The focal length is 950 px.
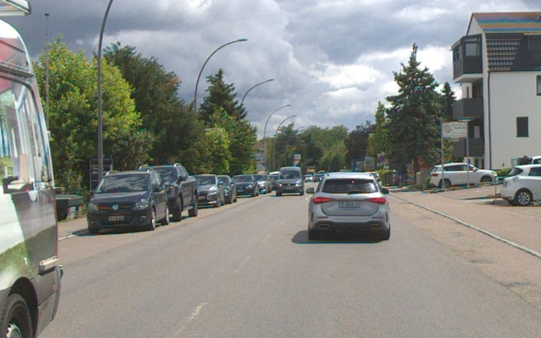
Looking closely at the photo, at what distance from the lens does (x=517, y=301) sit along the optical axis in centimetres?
1081

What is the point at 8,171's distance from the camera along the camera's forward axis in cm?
652

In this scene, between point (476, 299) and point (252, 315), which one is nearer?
point (252, 315)

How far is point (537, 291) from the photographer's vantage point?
11604 mm

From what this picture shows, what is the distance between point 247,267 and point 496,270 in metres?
3.83

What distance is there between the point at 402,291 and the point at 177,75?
39651 mm

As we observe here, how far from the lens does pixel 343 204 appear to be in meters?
19.8

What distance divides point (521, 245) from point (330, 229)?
3957 millimetres

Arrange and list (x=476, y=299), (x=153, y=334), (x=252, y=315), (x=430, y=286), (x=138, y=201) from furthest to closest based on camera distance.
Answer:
(x=138, y=201), (x=430, y=286), (x=476, y=299), (x=252, y=315), (x=153, y=334)

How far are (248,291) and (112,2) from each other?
26625 mm

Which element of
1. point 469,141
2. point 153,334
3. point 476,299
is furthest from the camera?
point 469,141

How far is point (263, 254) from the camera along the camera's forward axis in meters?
17.2

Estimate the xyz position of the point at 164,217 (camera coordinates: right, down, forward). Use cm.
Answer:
(-314, 138, 2894)

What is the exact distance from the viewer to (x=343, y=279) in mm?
13018

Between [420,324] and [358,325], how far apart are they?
0.63 meters

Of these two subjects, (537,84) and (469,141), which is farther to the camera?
(537,84)

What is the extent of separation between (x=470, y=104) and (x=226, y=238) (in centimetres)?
5031

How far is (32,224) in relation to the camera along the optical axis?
268 inches

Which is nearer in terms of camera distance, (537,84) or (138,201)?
(138,201)

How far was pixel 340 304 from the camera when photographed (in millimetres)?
10741

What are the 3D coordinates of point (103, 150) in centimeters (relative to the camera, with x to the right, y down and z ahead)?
(-629, -69, 3709)

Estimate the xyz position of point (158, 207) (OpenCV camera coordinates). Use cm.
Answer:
(-313, 104, 2731)

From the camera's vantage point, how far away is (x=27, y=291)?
6.64 m
